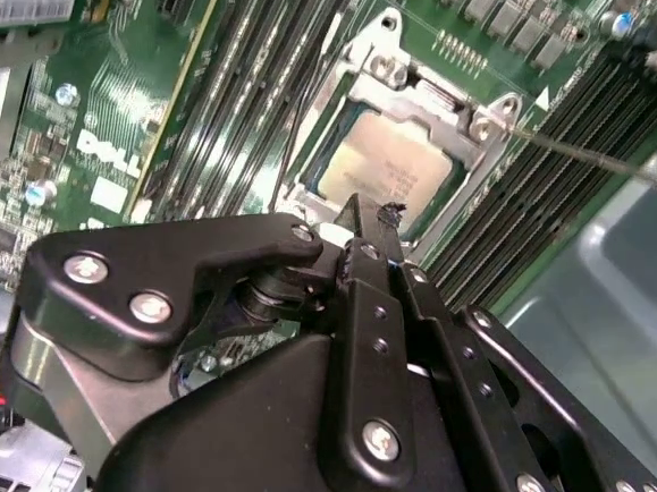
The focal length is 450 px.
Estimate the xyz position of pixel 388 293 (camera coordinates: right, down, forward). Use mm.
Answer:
(15, 11, 108)

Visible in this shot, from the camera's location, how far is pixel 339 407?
0.07 meters

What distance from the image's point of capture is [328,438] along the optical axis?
6.3 cm

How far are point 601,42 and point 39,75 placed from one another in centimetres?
20.9

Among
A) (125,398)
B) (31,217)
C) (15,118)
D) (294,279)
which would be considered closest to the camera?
(125,398)

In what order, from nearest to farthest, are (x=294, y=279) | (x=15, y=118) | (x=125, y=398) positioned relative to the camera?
(x=125, y=398) → (x=294, y=279) → (x=15, y=118)

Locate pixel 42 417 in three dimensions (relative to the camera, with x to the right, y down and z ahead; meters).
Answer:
(-0.048, 0.029, 0.075)

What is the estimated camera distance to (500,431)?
75 millimetres

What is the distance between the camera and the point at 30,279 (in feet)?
0.21

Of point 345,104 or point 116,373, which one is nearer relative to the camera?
point 116,373

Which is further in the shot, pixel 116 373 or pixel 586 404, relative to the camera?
pixel 586 404

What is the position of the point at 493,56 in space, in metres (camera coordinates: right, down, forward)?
(0.060, -0.070, 0.163)

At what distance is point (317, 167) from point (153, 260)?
11.3 centimetres

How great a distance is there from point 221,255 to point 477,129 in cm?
12.3

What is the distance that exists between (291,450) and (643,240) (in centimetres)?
17.1

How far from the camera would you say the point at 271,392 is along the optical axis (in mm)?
69

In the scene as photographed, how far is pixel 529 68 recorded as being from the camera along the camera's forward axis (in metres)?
0.17

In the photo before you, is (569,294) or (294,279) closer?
(294,279)

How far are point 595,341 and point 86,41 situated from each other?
219 millimetres

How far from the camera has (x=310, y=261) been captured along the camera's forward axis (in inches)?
4.37

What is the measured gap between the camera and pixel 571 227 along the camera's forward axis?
19.5 cm

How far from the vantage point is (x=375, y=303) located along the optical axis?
9.6cm

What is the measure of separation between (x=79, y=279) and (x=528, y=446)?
7.7 centimetres
